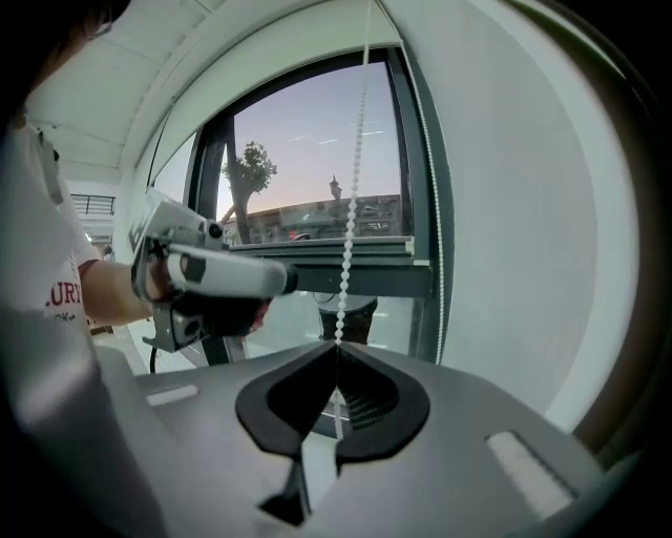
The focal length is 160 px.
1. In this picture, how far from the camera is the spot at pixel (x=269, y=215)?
The range from the camera to the spot at pixel (x=269, y=215) is 51.7 cm.
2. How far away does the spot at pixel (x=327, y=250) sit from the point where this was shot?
From the lens, the spot at pixel (x=327, y=250) is about 36.9 cm away.
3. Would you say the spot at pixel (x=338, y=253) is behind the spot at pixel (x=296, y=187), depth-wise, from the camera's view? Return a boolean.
false
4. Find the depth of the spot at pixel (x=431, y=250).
Seen from the camera, the spot at pixel (x=431, y=250) lies at a depth of 29.8 cm.
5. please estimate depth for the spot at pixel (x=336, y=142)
Seen from the camera, the spot at pixel (x=336, y=142) lies at a depth of 44.0 cm.
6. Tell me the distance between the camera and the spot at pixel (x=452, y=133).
The z-distance from the camera to the spot at pixel (x=452, y=133) is 20.0 cm.
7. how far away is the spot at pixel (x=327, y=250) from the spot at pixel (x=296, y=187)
distance from the spot at pixel (x=296, y=187) to the spot at pixel (x=327, y=250) is roughly 27.5 cm
